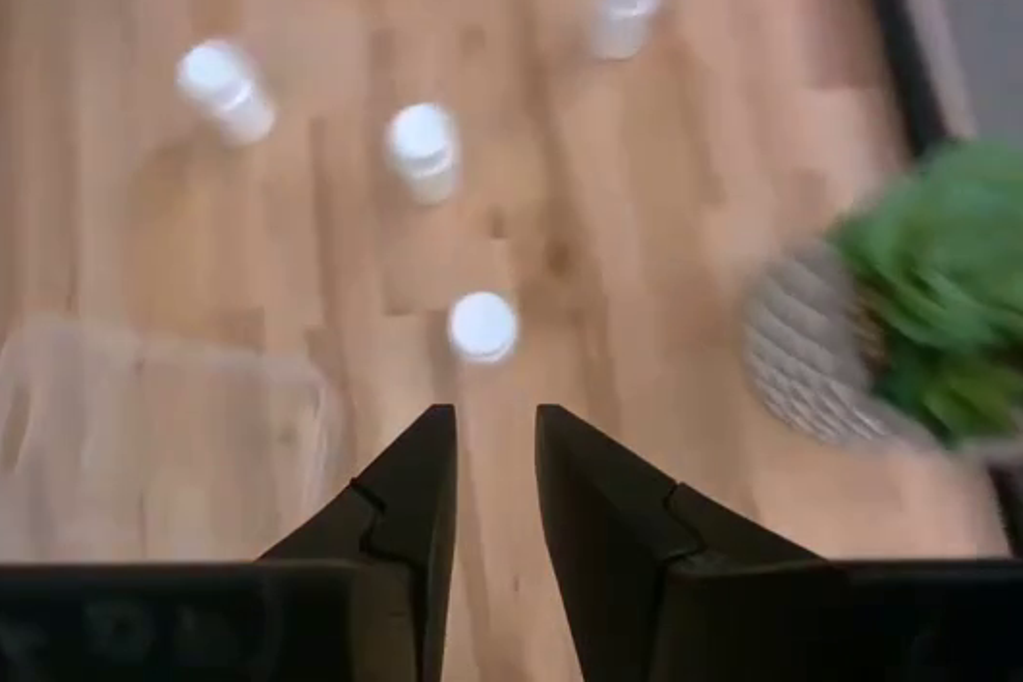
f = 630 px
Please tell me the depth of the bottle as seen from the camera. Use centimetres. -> around 40.0 centimeters
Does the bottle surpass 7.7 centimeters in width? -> no
